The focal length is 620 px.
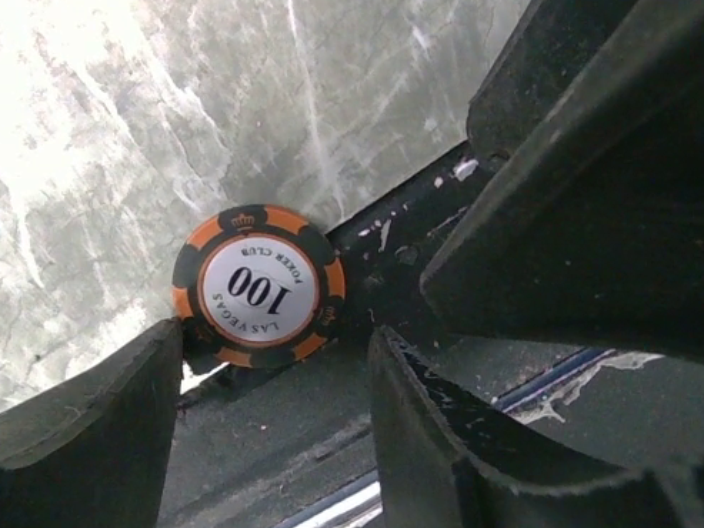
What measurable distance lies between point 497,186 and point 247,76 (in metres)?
0.074

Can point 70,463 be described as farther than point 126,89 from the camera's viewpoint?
No

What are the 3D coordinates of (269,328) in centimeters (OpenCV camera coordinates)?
(-2.0, 1.5, 14.5)

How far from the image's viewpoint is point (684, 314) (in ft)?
0.230

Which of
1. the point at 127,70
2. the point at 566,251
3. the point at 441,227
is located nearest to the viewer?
the point at 566,251

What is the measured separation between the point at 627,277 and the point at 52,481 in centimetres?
7.0

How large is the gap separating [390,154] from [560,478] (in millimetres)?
87

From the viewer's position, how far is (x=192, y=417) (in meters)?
0.158

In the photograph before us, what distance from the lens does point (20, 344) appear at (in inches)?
5.74

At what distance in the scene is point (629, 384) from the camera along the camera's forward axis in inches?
6.37

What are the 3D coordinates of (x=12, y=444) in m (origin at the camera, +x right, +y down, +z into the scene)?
(-0.042, 0.022, 0.072)

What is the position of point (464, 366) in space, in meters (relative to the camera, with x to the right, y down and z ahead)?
(0.028, 0.026, 0.160)

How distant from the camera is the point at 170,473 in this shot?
16.4 cm

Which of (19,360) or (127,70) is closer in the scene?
(127,70)

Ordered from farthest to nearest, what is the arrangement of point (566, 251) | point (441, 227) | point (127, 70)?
point (441, 227) → point (127, 70) → point (566, 251)

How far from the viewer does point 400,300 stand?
0.151 m

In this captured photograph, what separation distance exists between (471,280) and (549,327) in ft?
0.038

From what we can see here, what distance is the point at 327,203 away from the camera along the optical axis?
14.0 cm

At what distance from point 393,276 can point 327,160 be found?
32 mm

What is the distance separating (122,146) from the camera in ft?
0.426

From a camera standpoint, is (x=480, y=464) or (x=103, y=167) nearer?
(x=480, y=464)

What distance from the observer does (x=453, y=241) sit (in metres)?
0.081
